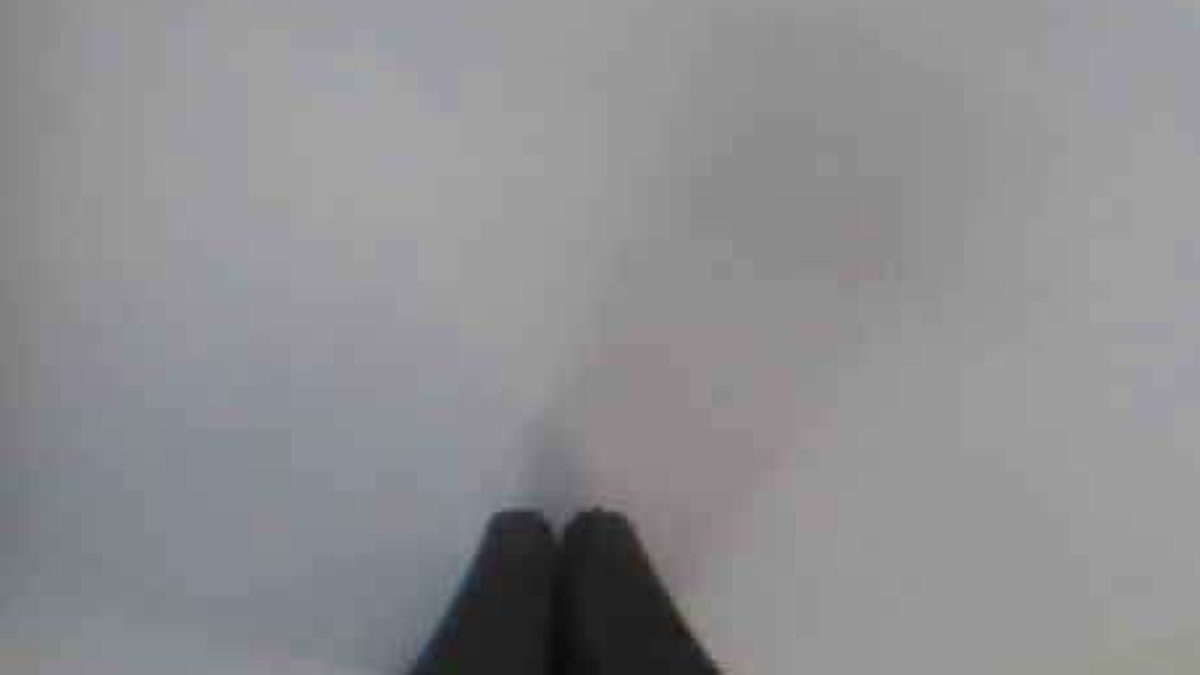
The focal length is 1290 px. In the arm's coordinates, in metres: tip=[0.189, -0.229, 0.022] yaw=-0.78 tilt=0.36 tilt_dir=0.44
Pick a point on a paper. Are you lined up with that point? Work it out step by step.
Paper: pixel (492, 85)
Going straight down, the gripper lands at: (548, 596)
Error right in the picture ≈ -0.006 m
Error up in the picture ≈ 0.049 m
Picture right, in the arm's axes = (cos(yaw), sin(yaw)) = (cos(-0.78), sin(-0.78)) = (0.711, -0.703)
Picture up, in the arm's axes = (-sin(yaw), cos(yaw)) = (0.703, 0.711)
Move = error right * picture right + error up * picture up = -0.006 * (0.711, -0.703) + 0.049 * (0.703, 0.711) = (0.030, 0.039) m
Target = tip + move = (0.189, -0.229) + (0.030, 0.039) = (0.219, -0.190) m
Length of the move = sqrt(0.030^2 + 0.039^2) = 0.049 m
Lined up (within 0.02 m)? 0.049 >= 0.02, so no
